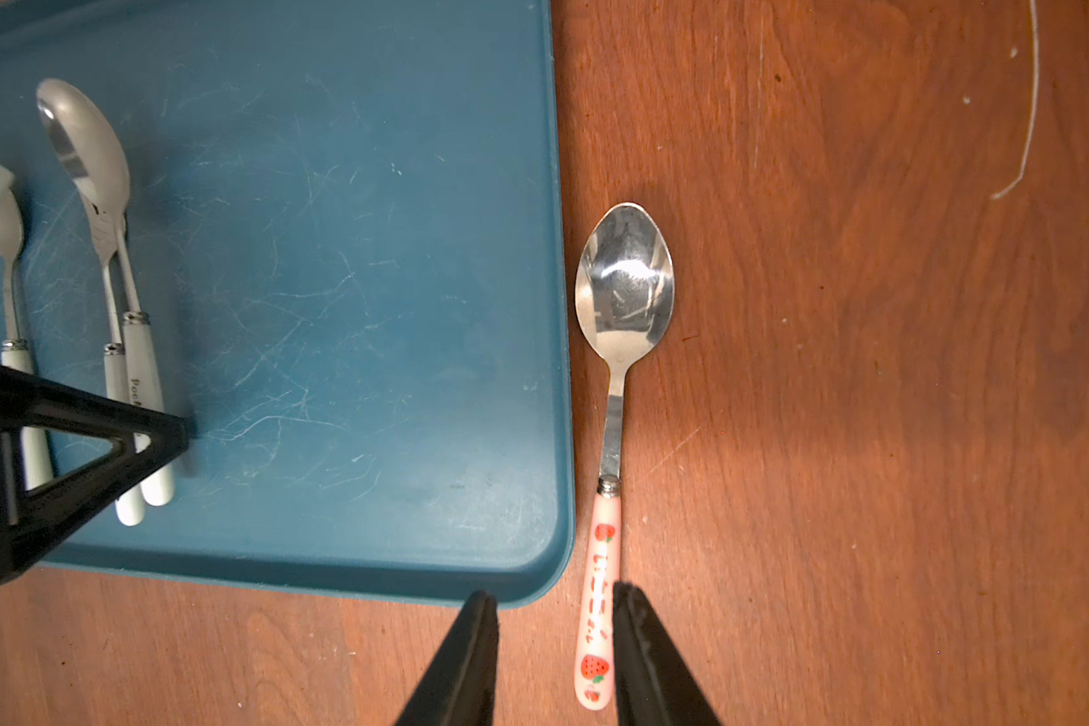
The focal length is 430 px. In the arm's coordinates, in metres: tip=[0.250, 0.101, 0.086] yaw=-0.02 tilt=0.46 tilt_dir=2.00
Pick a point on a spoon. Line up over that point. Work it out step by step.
Spoon: pixel (625, 275)
Spot straight below the gripper: (600, 508)
Offset right in the picture ≈ 0.008 m
Offset up in the picture ≈ 0.078 m
Picture right, in the arm's axes = (cos(yaw), sin(yaw)) = (cos(-0.02), sin(-0.02)) = (1.000, -0.020)
Picture up, in the arm's axes = (-sin(yaw), cos(yaw)) = (0.020, 1.000)
Move = offset right · picture right + offset up · picture up = 0.008 · (1.000, -0.020) + 0.078 · (0.020, 1.000) = (0.010, 0.078) m
Target = tip + move = (0.250, 0.101) + (0.010, 0.078) = (0.260, 0.179) m
Distance to move = √(0.010² + 0.078²) = 0.079 m
Already lined up (within 0.02 m)? 0.079 ≥ 0.02, so no
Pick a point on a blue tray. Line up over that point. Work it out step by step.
Blue tray: pixel (337, 130)
Spot straight below the gripper: (600, 508)
Offset right in the picture ≈ -0.113 m
Offset up in the picture ≈ 0.139 m
Picture right, in the arm's axes = (cos(yaw), sin(yaw)) = (cos(-0.02), sin(-0.02)) = (1.000, -0.020)
Picture up, in the arm's axes = (-sin(yaw), cos(yaw)) = (0.020, 1.000)
Move = offset right · picture right + offset up · picture up = -0.113 · (1.000, -0.020) + 0.139 · (0.020, 1.000) = (-0.110, 0.141) m
Target = tip + move = (0.250, 0.101) + (-0.110, 0.141) = (0.140, 0.242) m
Distance to move = √((-0.110)² + 0.141²) = 0.179 m
Already lined up (within 0.02 m)? 0.179 ≥ 0.02, so no
